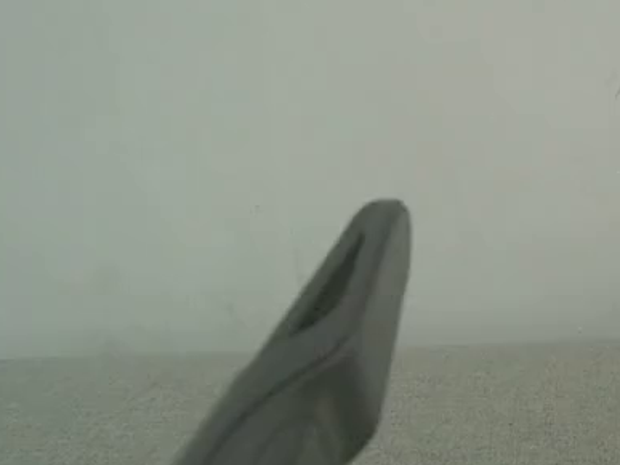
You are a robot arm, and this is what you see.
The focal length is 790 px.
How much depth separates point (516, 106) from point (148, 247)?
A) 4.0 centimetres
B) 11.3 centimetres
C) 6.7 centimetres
B) 11.3 centimetres
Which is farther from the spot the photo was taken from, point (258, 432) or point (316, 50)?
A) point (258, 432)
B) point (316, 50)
B) point (316, 50)
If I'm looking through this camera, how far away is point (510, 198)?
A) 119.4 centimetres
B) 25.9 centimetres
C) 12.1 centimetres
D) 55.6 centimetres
D) 55.6 centimetres
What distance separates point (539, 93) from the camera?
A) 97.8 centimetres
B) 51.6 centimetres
B) 51.6 centimetres
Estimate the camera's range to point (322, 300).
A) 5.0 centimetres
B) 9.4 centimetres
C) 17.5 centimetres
B) 9.4 centimetres
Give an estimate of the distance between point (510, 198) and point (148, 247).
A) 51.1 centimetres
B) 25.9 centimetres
B) 25.9 centimetres
